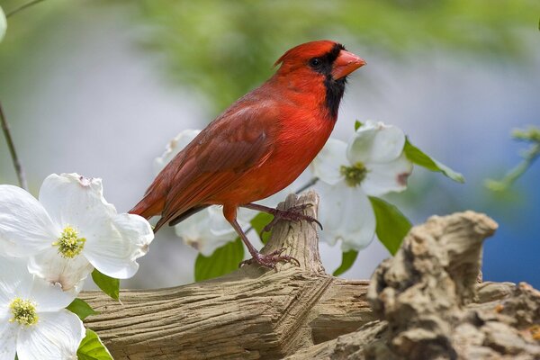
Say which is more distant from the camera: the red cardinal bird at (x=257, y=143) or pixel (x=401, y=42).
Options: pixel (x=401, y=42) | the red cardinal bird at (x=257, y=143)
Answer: pixel (x=401, y=42)
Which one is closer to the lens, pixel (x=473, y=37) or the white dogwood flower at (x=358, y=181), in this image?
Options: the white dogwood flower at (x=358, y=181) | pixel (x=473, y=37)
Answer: the white dogwood flower at (x=358, y=181)
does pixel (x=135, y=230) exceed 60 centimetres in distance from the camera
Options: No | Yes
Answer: Yes
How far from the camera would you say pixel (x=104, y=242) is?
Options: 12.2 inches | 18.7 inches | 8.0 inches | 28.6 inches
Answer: 28.6 inches
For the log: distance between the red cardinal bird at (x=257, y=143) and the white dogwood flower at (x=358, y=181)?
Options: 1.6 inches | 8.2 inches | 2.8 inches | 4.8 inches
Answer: 2.8 inches
